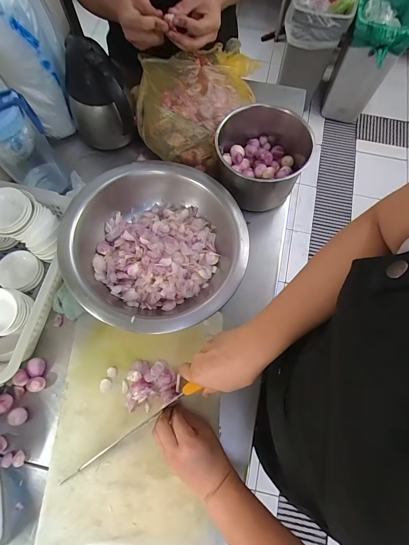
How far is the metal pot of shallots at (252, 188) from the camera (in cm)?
57.5
